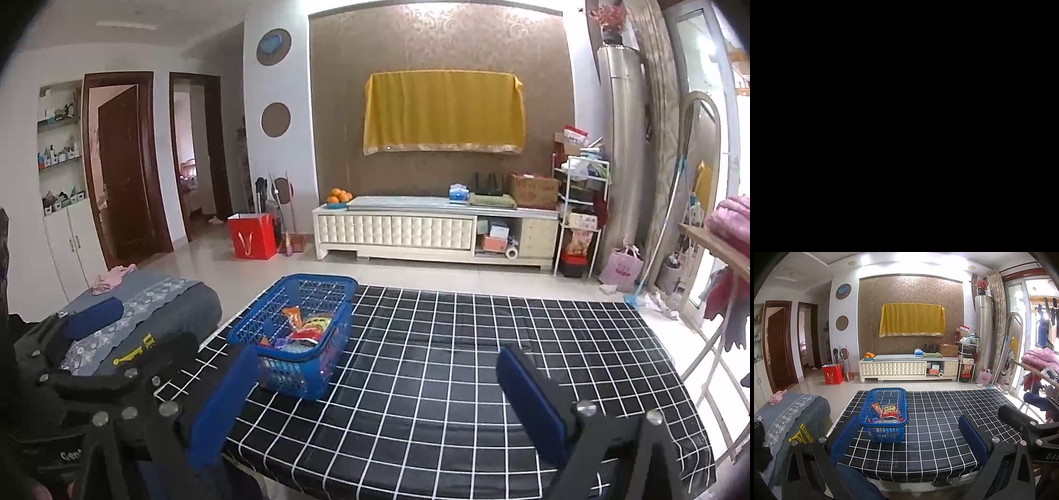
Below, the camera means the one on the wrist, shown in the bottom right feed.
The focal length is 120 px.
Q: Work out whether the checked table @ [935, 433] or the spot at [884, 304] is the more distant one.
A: the spot at [884, 304]
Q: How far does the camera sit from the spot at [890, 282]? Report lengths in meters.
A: 1.639 m
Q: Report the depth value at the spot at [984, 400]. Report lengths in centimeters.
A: 68.3 cm
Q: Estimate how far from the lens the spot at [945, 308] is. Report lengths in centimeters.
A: 187.3 cm
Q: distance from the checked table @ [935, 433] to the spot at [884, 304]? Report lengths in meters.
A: 2.099 m
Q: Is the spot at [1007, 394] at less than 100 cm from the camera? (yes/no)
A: no
